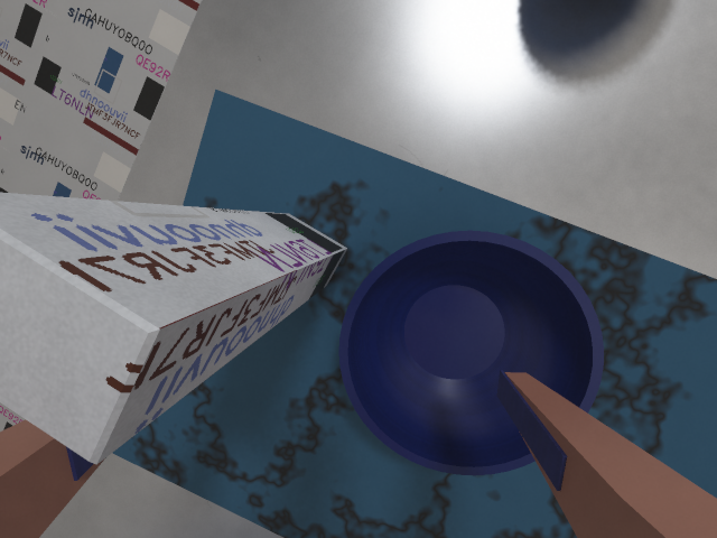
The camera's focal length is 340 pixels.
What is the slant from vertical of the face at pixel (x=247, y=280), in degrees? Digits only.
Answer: 0
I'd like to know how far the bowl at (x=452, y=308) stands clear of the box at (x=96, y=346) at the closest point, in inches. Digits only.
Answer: 0.7
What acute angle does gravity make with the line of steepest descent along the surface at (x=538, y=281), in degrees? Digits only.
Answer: 31
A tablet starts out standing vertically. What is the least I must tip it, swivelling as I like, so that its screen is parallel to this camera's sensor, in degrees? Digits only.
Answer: 79
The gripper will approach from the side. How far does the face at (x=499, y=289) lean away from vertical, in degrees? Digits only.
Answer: 52
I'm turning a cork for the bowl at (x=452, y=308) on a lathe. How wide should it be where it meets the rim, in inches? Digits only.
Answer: 4.0
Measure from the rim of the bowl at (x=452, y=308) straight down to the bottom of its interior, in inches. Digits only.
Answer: 1.4
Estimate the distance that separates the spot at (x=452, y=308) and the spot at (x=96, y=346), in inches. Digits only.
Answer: 6.2
